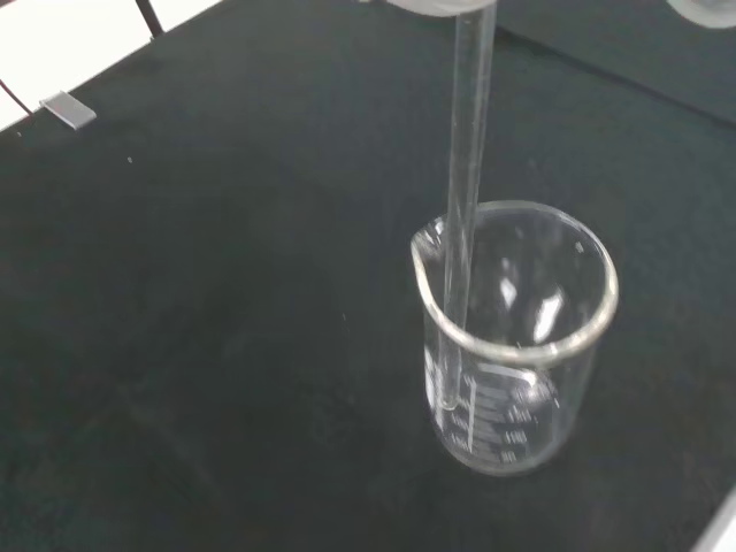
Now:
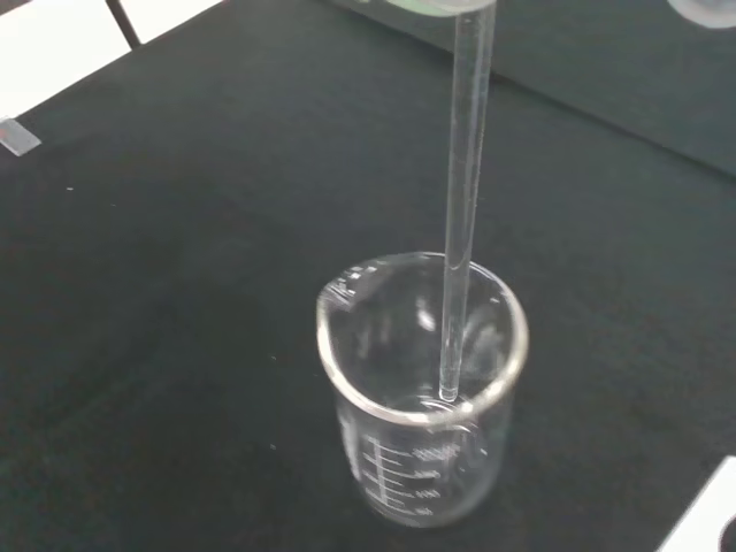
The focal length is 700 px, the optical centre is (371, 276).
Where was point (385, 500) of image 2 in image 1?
[471, 447]
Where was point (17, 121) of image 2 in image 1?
[71, 95]
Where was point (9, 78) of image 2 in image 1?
[33, 64]
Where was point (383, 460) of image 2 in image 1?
[476, 403]
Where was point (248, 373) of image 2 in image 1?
[320, 331]
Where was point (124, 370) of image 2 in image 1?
[199, 330]
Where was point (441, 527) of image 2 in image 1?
[521, 474]
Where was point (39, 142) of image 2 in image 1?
[94, 114]
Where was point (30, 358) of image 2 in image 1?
[105, 320]
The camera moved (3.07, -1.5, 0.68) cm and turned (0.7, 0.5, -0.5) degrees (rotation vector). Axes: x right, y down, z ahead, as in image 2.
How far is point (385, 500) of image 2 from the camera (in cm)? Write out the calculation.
Match in image 1: (471, 447)
Lens distortion: small
Without the rotation = (471, 447) rotated by (-0.7, -0.5, 0.5) degrees = (464, 457)
Disparity in x = 464 − 385 = 79 px
Pixels from centre = 464 − 371 = 93 px
Depth = (focal length × move right − pixels from centre × move ahead) / disparity = (700 × 3.07 − 93 × 0.68) / 79 = (2149 − 63.24) / 79 = 2085.76 / 79 = 26.4 cm
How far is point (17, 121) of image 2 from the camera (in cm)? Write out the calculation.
Match in image 1: (71, 95)
Lens distortion: small
Without the rotation = (71, 95) rotated by (-0.7, -0.5, 0.5) degrees = (66, 101)
Disparity in x = 66 − 17 = 49 px
Pixels from centre = 66 − 371 = -305 px
Depth = (focal length × move right − pixels from centre × move ahead) / disparity = (700 × 3.07 − (-305) × 0.68) / 49 = (2149 − (-207.4)) / 49 = 2356.4 / 49 = 48.1 cm
